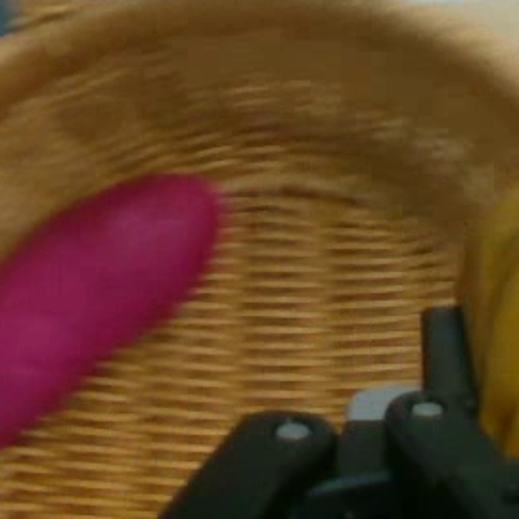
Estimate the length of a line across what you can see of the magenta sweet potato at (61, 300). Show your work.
Physical size ≈ 4.2 cm
Edges: (19, 249), (106, 354)
Size in the image = √((106 − 19)² + (354 − 249)²) = 136 px
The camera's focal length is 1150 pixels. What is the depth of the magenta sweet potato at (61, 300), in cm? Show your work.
Depth = focal length × physical size ÷ size in the image = 1150 × 4.2 ÷ 136 = 35.5 cm
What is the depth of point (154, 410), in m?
0.370
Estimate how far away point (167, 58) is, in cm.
36.4
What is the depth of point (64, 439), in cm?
36.9
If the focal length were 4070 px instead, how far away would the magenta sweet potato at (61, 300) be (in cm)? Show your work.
Depth = focal length × physical size ÷ size in the image = 4070 × 4.2 ÷ 136 = 125.7 cm
